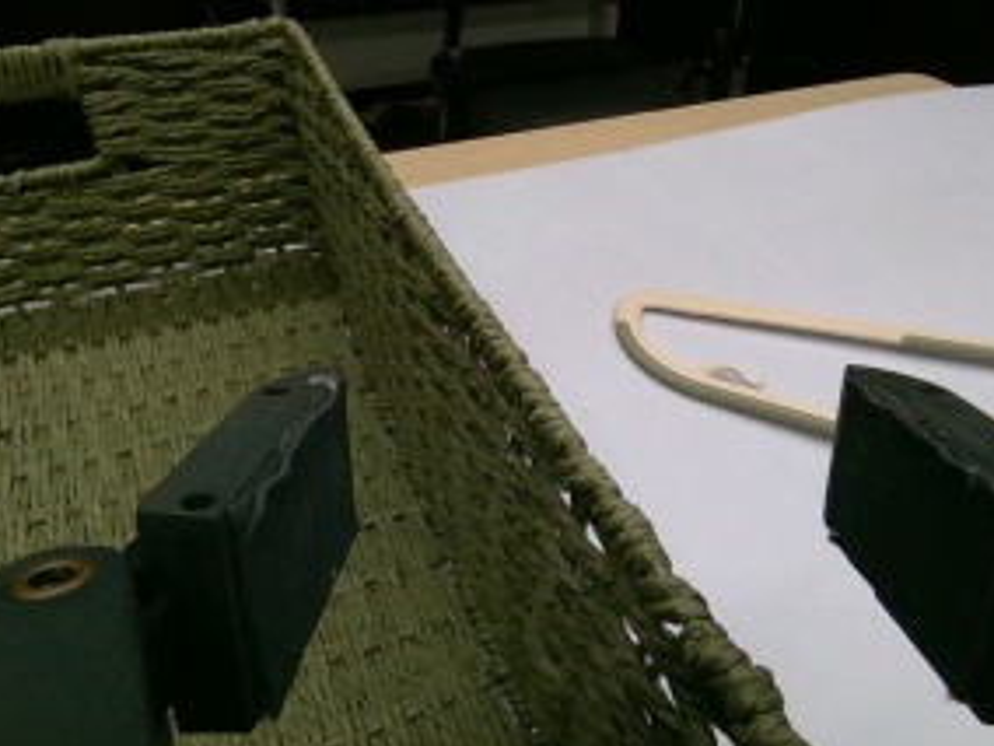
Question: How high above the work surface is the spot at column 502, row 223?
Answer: ~0.0 cm

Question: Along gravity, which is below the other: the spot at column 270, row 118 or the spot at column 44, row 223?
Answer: the spot at column 44, row 223

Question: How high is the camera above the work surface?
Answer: ~21.2 cm

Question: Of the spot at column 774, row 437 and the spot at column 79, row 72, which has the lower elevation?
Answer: the spot at column 774, row 437

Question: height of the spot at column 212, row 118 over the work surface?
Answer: ~7.7 cm

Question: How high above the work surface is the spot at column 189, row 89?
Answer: ~9.0 cm

